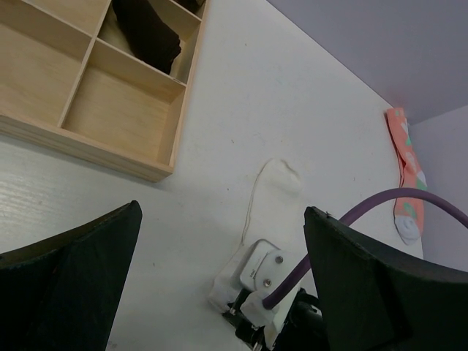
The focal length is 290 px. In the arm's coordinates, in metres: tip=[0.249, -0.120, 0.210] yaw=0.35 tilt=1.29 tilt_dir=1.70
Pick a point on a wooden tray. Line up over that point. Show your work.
Wooden tray: at (80, 98)
Spot straight below the gripper: (112, 242)
Error right in the image ≈ -0.058 m
Error up in the image ≈ 0.151 m
Image right, in the arm's axes = (cos(yaw), sin(yaw)) = (cos(0.35), sin(0.35)) = (0.939, 0.343)
Image up, in the arm's axes = (-sin(yaw), cos(yaw)) = (-0.343, 0.939)
Move = error right × image right + error up × image up = -0.058 × (0.939, 0.343) + 0.151 × (-0.343, 0.939) = (-0.106, 0.122) m
Goal = tip + move = (0.249, -0.120) + (-0.106, 0.122) = (0.143, 0.002) m
Length of the move = √((-0.106)² + 0.122²) = 0.162 m
Lined up already (within 0.02 m)? 0.162 ≥ 0.02, so no
